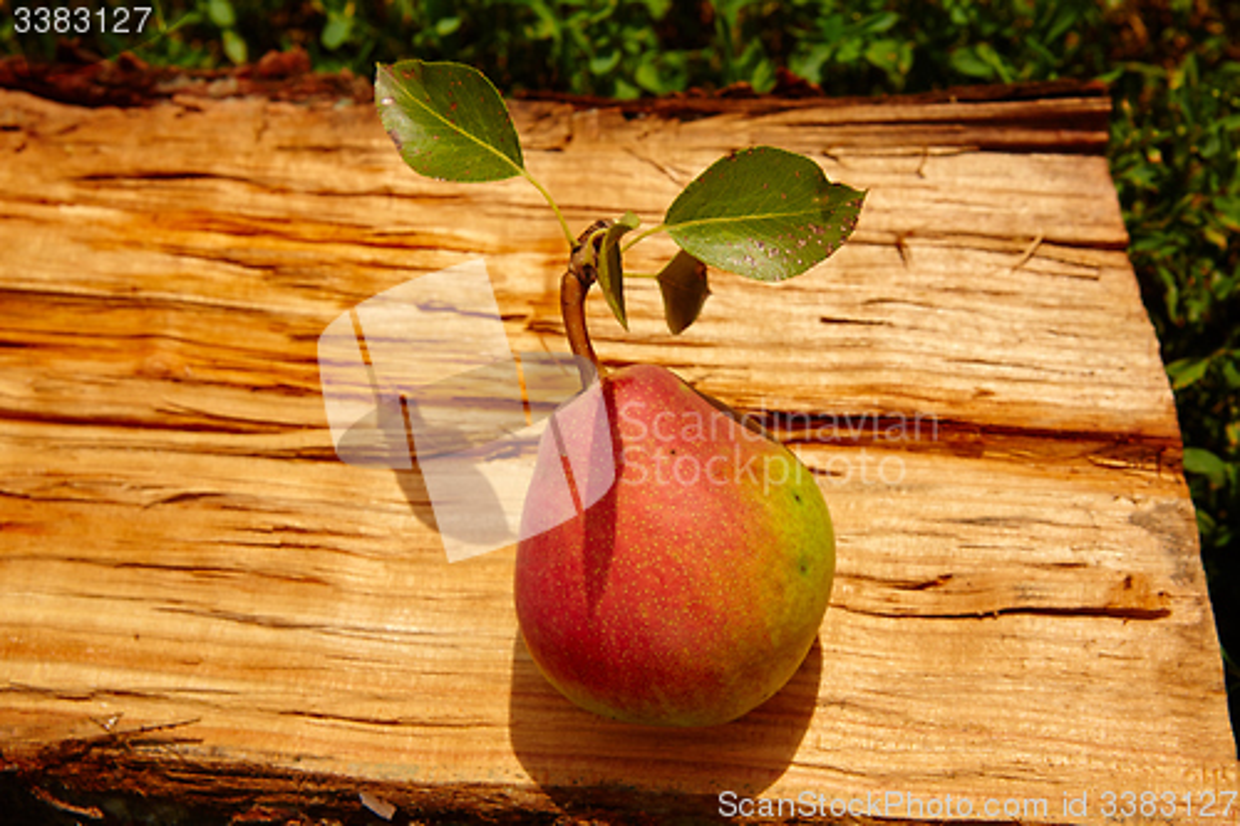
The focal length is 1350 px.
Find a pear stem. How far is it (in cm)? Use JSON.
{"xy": [576, 301], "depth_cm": 31.1}
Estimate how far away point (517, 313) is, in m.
0.41
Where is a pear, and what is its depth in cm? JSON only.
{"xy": [668, 556], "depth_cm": 30.3}
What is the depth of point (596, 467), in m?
0.31
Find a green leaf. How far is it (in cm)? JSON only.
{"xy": [762, 214], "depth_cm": 29.7}
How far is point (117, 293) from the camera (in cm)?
41.4
